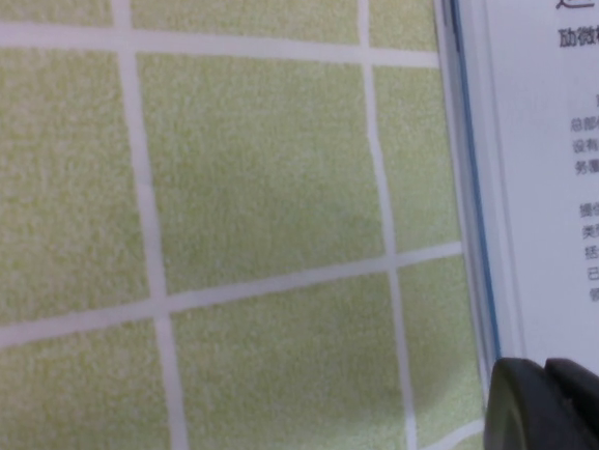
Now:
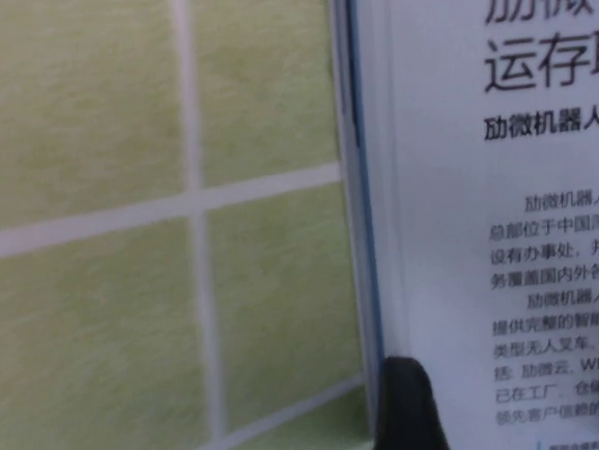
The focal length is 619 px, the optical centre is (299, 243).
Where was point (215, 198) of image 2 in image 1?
[379, 56]
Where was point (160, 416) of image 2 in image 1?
[344, 228]
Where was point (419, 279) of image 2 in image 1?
[528, 142]
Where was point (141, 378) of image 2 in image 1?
[332, 191]
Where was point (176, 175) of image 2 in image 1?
[355, 30]
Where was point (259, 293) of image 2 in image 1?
[409, 143]
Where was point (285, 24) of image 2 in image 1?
out of view
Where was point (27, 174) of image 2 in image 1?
[263, 1]
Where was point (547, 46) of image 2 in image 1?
out of view
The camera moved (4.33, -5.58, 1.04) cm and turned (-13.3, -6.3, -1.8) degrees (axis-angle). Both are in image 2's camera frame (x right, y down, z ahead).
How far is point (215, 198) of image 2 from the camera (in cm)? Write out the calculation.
Same point in image 1: (379, 56)
Lens distortion: small
With the camera's turn undone = (379, 56) rotated by (13.3, 6.3, 1.8) degrees = (472, -118)
Parallax in y = -118 - 198 = -316 px
Pixels from centre = -118 - 243 = -361 px
Depth = (focal length × move down - pixels from centre × move ahead) / parallax = (619 × (-5.58) - (-361) × 1.04) / (-316) = (-3454.02 - (-375.44)) / (-316) = -3078.58 / (-316) = 9.7 cm
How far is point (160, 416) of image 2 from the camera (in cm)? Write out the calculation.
Same point in image 1: (344, 228)
Lens distortion: small
With the camera's turn undone = (344, 228) rotated by (13.3, 6.3, 1.8) degrees = (419, 82)
Parallax in y = 82 - 416 = -334 px
Pixels from centre = 82 - 243 = -161 px
Depth = (focal length × move down - pixels from centre × move ahead) / parallax = (619 × (-5.58) - (-161) × 1.04) / (-334) = (-3454.02 - (-167.44)) / (-334) = -3286.58 / (-334) = 9.8 cm
